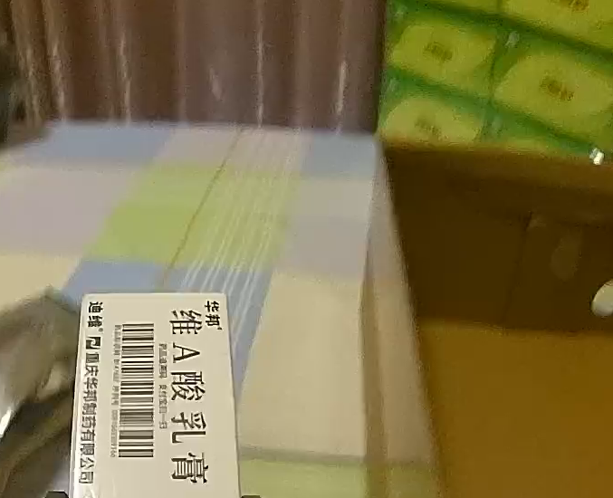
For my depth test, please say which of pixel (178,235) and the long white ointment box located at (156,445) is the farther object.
pixel (178,235)

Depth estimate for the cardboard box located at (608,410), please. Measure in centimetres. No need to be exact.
The camera is 40 cm from the cardboard box located at (608,410).

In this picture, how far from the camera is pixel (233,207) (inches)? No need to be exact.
About 23 in.

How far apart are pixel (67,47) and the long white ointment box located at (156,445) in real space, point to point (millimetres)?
Around 1518 mm, point to point.

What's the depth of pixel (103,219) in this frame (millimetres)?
Depth: 555 mm.

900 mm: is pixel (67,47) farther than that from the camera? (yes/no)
yes

